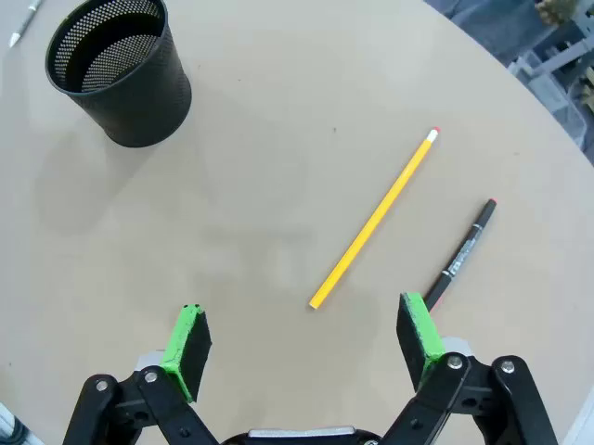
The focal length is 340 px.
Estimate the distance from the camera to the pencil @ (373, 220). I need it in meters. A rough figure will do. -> 0.26
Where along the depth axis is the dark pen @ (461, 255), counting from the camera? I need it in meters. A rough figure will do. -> 0.26
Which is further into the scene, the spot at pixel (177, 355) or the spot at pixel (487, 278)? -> spot at pixel (487, 278)
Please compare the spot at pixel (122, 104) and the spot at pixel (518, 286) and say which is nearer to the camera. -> spot at pixel (122, 104)
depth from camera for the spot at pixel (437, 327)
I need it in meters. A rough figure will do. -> 0.26
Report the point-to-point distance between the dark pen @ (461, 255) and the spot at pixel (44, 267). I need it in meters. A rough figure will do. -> 0.35
